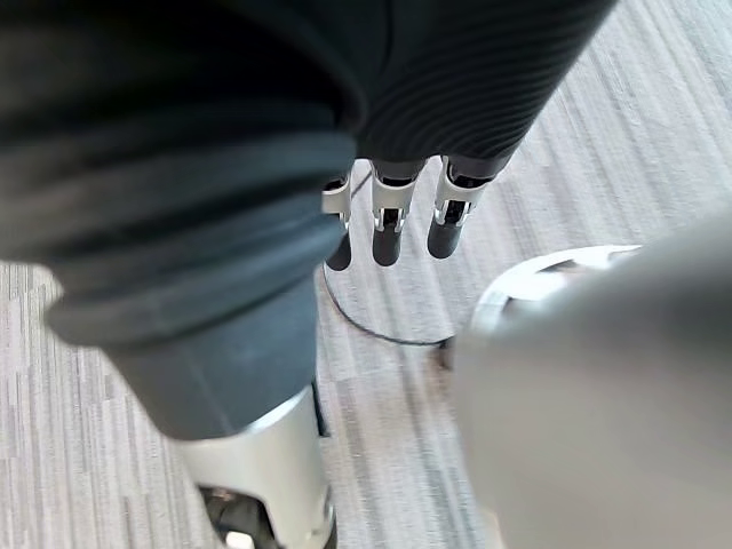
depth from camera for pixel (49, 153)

1.6 in.

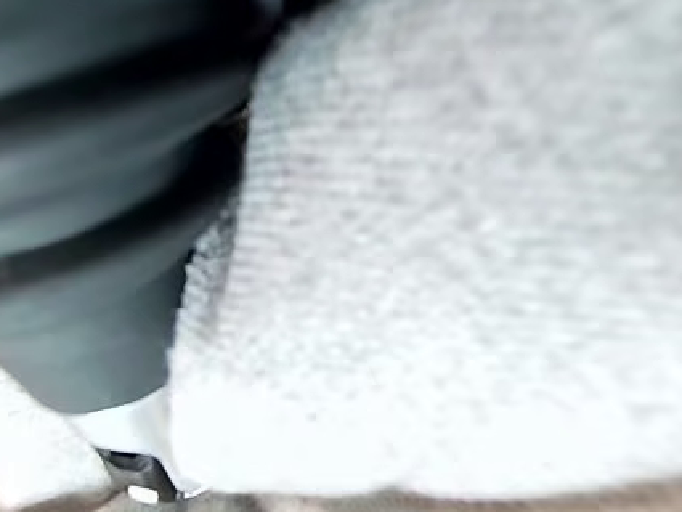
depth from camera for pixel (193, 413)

3.0 in.

